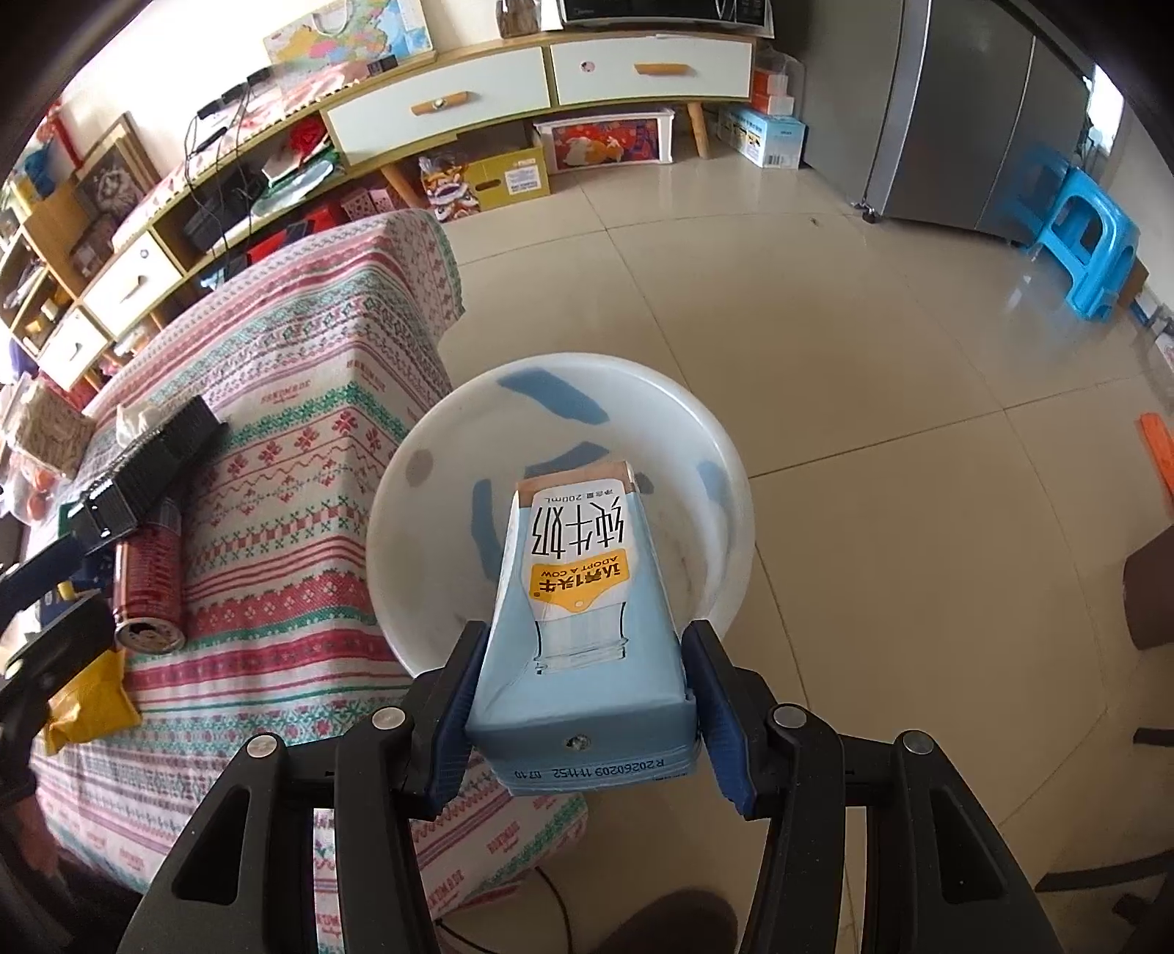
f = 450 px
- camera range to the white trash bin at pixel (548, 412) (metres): 0.26
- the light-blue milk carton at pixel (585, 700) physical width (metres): 0.04
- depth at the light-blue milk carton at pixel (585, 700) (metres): 0.08
